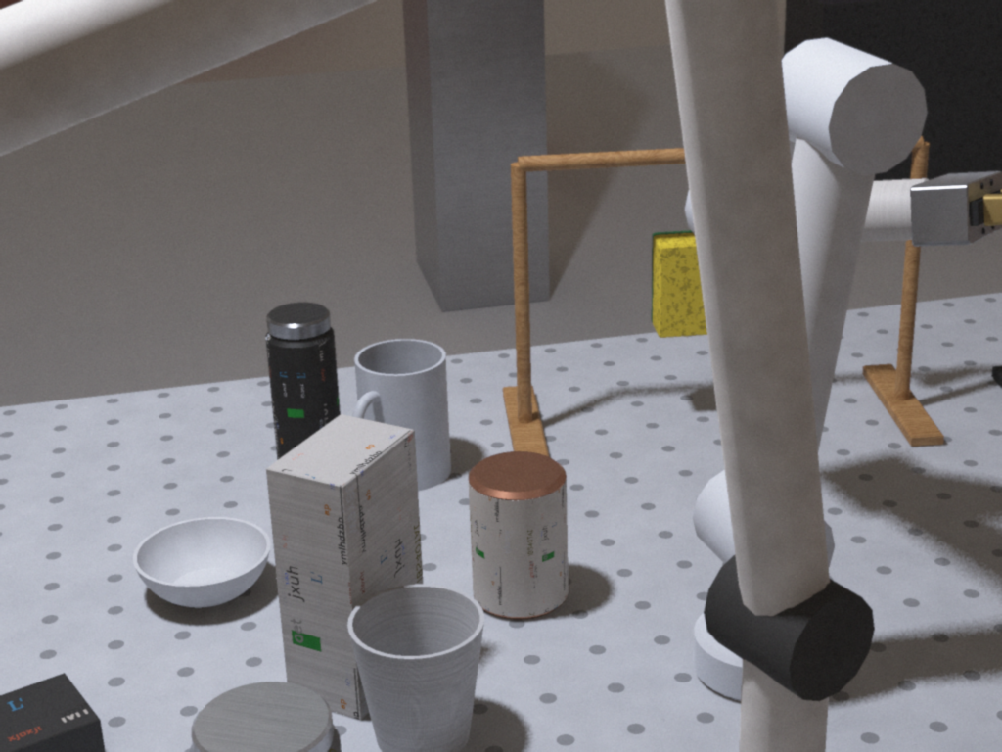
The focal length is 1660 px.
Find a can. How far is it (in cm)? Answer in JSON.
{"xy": [519, 535], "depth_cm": 123.1}
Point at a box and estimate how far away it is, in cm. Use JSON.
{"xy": [341, 544], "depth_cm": 110.0}
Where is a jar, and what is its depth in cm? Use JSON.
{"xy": [301, 372], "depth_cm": 144.1}
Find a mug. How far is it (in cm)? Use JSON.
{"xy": [408, 399], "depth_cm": 142.2}
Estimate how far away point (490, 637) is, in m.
1.245
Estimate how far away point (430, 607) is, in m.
1.141
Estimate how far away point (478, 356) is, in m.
1.722
